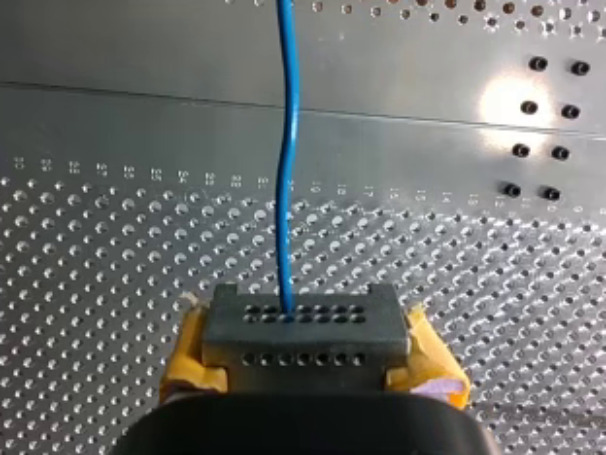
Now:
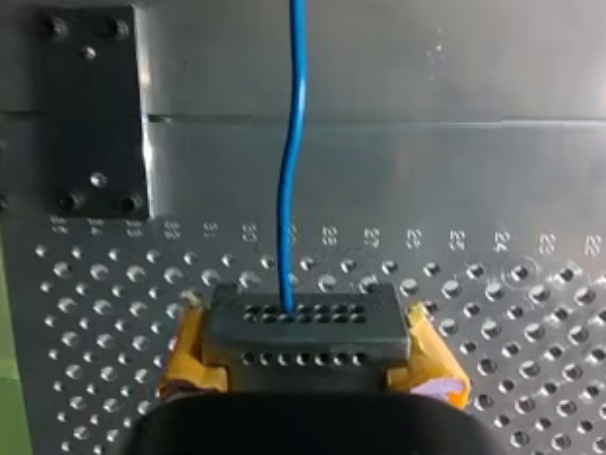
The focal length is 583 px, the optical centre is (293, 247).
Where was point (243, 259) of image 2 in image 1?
[16, 180]
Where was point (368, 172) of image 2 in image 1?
[98, 124]
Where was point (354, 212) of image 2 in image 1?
[90, 151]
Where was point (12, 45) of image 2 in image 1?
out of view
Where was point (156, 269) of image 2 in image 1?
out of view
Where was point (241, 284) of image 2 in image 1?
[16, 198]
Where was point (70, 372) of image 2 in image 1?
out of view
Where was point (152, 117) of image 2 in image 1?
out of view
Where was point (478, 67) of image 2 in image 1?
[161, 62]
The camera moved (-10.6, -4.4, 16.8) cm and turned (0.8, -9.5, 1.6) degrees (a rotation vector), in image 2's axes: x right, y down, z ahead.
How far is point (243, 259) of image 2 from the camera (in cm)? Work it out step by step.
Same point in image 1: (16, 180)
Lens distortion: small
Corrected for the turn = (16, 180) rotated by (-0.8, 9.5, -1.6) degrees = (126, 198)
Shift in x = 126 - 243 = -117 px
Pixels from centre = 126 - 293 = -167 px
Depth = (focal length * move right - pixels from centre * move ahead) / shift = (583 * (-10.6) - (-167) * 16.8) / (-117) = (-6179.8 - (-2805.6)) / (-117) = -3374.2 / (-117) = 28.8 cm
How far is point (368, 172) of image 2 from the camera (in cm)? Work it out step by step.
Same point in image 1: (98, 124)
Lens distortion: small
Corrected for the turn = (98, 124) rotated by (-0.8, 9.5, -1.6) degrees = (198, 141)
Shift in x = 198 - 368 = -170 px
Pixels from centre = 198 - 293 = -95 px
Depth = (focal length * move right - pixels from centre * move ahead) / shift = (583 * (-10.6) - (-95) * 16.8) / (-170) = (-6179.8 - (-1596)) / (-170) = -4583.8 / (-170) = 27.0 cm
